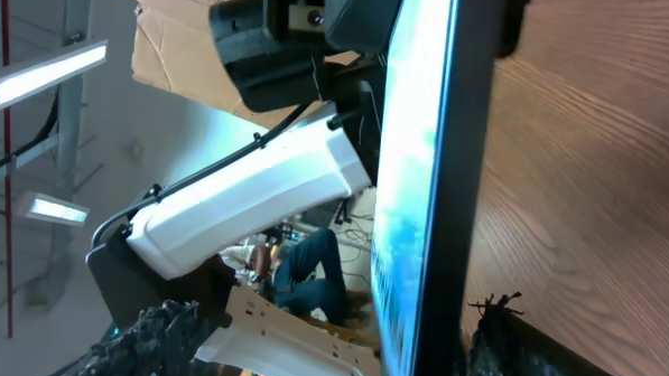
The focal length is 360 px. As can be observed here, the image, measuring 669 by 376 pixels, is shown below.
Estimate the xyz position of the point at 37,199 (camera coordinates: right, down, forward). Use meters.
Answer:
(-2.822, 0.112, 3.466)

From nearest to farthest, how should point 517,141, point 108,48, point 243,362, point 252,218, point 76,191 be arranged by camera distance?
1. point 252,218
2. point 243,362
3. point 517,141
4. point 108,48
5. point 76,191

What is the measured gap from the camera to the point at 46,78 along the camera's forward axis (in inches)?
106.66

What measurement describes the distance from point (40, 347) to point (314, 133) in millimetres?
5697

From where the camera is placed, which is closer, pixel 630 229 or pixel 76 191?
pixel 630 229

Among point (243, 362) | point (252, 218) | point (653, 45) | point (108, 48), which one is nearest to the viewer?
point (252, 218)

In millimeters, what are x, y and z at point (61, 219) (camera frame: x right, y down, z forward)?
(-2858, 334, 3811)

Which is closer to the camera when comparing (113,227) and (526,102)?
(113,227)

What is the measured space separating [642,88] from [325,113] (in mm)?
382

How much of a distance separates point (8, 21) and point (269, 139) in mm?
4118

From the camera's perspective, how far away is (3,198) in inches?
147.00

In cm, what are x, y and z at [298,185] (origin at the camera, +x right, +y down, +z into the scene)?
(-2.5, -0.2, 25.4)

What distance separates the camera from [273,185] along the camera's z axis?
0.255 metres

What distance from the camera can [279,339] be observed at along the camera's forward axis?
0.347 meters

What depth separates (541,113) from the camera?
20.87 inches

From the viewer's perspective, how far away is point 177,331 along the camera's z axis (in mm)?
83

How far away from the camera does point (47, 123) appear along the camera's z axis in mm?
3604

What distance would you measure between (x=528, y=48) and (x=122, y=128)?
4321mm

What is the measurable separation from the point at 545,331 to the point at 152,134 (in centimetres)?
434.9

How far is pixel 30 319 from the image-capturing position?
4308 millimetres

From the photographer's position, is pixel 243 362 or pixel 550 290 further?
pixel 550 290

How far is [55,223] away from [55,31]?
2.108 m

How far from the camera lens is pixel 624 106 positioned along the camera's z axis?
406 mm
